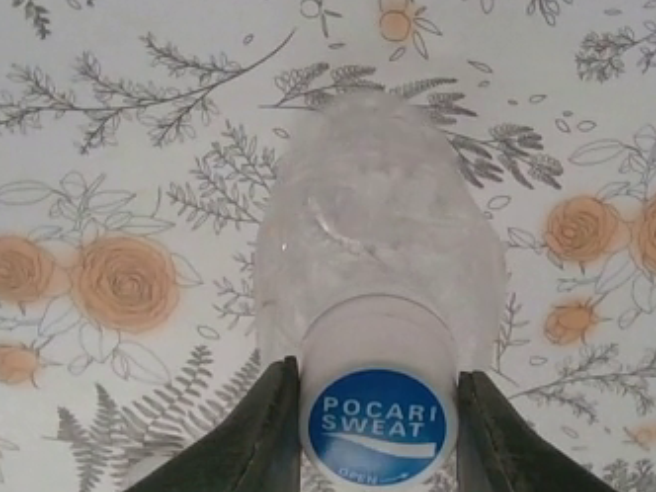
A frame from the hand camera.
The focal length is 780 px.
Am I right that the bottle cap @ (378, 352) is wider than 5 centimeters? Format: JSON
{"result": false}
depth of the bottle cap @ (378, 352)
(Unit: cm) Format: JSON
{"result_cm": 13.4}
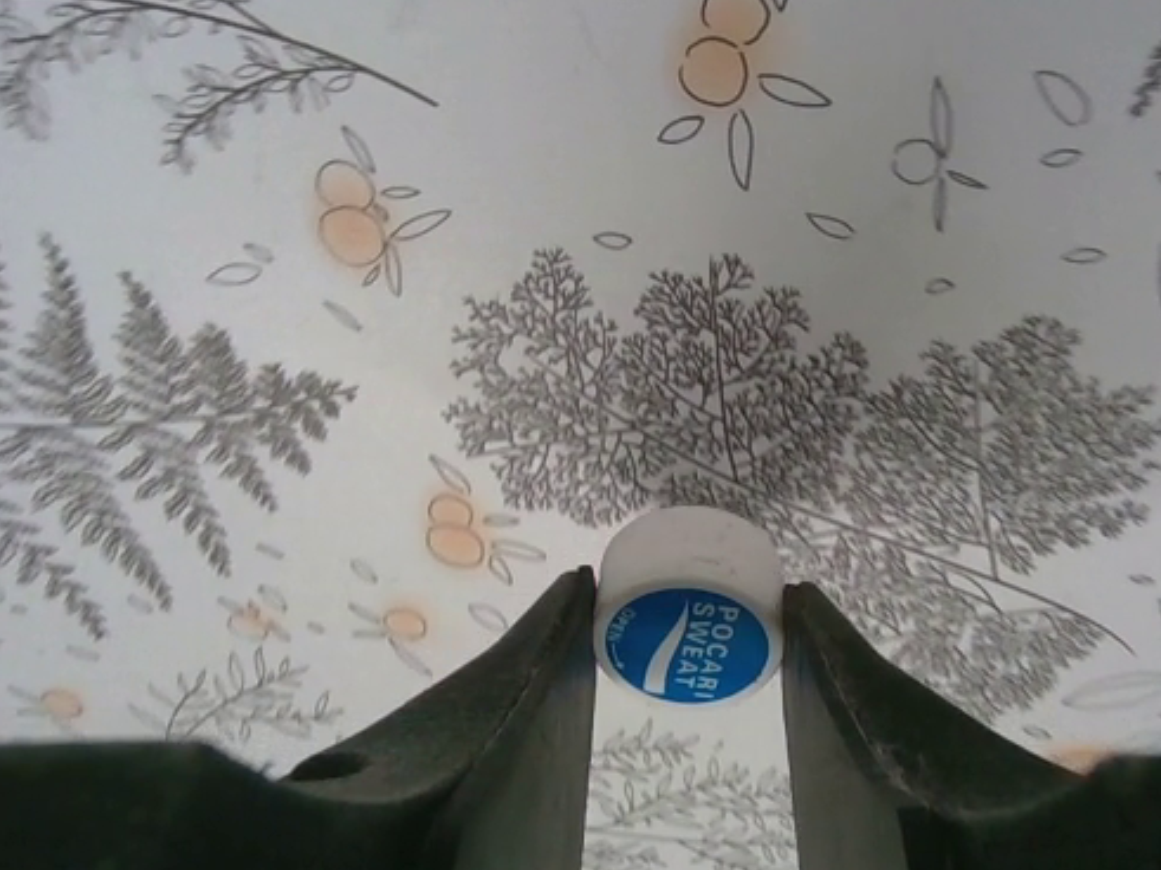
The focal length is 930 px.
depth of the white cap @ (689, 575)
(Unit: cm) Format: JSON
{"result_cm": 13.3}
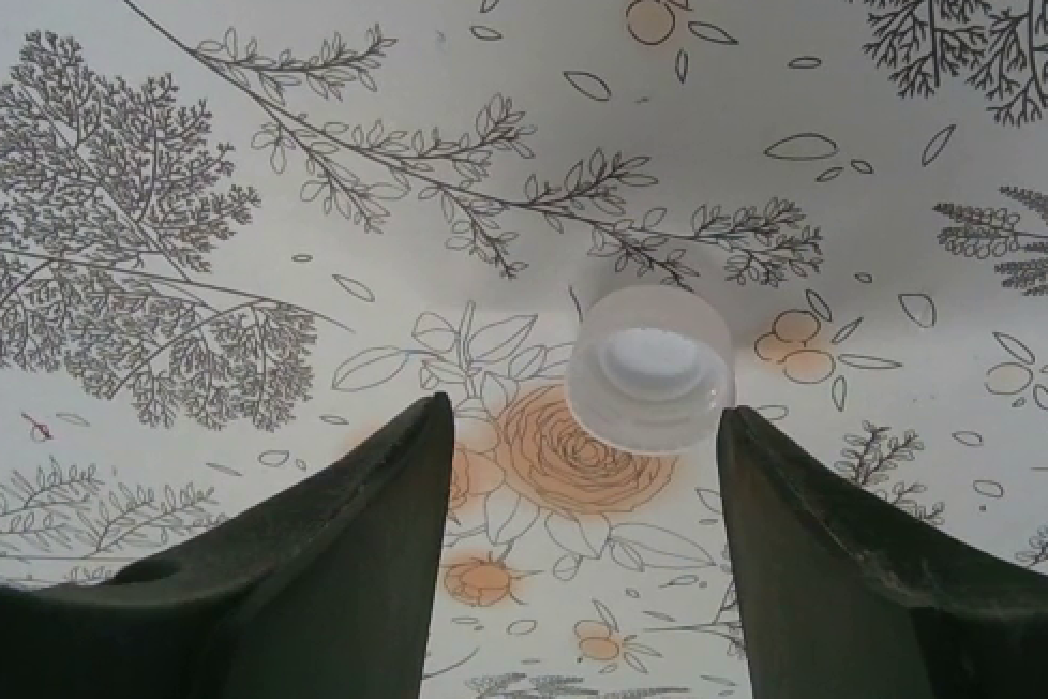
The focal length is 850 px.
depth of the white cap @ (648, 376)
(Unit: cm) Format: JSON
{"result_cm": 16.3}
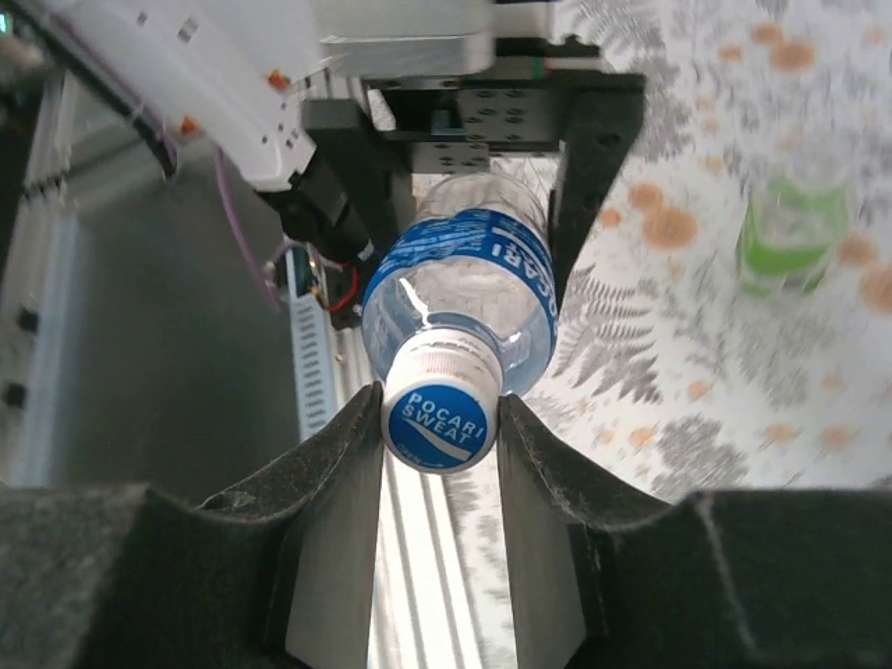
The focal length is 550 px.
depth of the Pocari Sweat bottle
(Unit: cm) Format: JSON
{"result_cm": 16.2}
